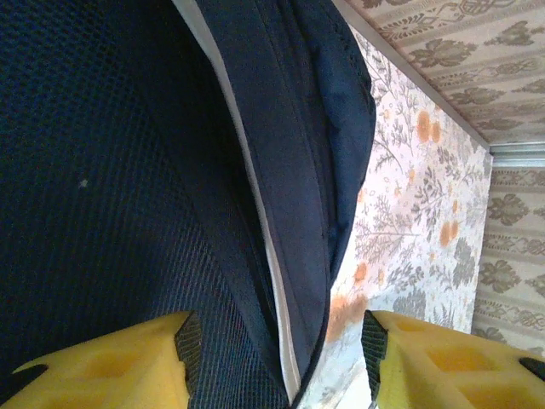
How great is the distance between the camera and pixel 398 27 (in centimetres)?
35.1

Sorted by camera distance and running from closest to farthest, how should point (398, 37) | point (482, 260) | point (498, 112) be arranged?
point (398, 37), point (498, 112), point (482, 260)

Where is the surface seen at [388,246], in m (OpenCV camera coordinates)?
(0.130, 0.048, 0.381)

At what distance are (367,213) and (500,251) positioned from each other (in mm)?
525

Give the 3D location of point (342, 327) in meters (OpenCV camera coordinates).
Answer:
(0.067, 0.121, 0.328)

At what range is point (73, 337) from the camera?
0.083 m

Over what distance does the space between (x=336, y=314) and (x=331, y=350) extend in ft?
0.114

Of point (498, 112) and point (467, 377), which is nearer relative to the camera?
point (467, 377)

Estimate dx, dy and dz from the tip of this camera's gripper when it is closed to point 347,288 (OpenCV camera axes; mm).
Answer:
(69, 48, 234)

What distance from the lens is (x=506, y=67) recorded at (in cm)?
39.9

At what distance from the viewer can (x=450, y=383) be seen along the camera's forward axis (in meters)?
0.057

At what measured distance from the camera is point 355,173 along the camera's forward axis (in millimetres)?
177

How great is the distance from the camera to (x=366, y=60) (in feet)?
1.048

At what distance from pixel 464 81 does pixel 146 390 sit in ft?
1.703

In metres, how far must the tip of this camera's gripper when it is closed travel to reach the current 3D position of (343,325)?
0.259

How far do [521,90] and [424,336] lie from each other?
51.7cm

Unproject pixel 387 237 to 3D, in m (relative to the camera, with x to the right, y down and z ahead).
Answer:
(0.128, 0.037, 0.378)

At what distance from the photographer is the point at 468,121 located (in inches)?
23.28

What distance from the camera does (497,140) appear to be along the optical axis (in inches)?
26.36

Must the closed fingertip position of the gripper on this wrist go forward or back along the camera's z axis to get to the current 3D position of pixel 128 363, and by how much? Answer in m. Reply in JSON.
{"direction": "back", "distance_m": 0.024}

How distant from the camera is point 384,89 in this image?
0.347 meters

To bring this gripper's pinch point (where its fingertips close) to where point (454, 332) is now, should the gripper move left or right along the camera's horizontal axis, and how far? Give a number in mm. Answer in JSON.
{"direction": "right", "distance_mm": 39}

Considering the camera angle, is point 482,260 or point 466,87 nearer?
point 466,87

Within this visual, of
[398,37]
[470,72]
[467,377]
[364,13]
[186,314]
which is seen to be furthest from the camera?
[470,72]

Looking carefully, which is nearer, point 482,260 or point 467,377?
point 467,377

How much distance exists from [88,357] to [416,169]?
0.417 m

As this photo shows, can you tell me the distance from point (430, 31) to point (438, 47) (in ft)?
0.112
